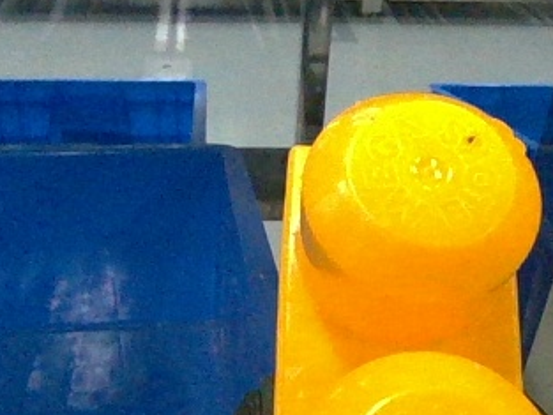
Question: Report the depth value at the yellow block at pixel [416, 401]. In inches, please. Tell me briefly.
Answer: Approximately 2.5in.

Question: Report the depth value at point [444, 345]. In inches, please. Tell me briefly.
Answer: Approximately 3.0in.

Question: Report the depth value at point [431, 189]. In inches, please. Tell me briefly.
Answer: Approximately 2.6in.

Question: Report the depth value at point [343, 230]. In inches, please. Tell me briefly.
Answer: Approximately 2.7in.

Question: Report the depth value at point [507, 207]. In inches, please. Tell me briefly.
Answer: Approximately 2.6in.

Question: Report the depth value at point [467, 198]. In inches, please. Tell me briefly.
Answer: Approximately 2.6in.

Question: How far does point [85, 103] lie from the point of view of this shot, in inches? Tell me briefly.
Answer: Estimated at 40.0in.

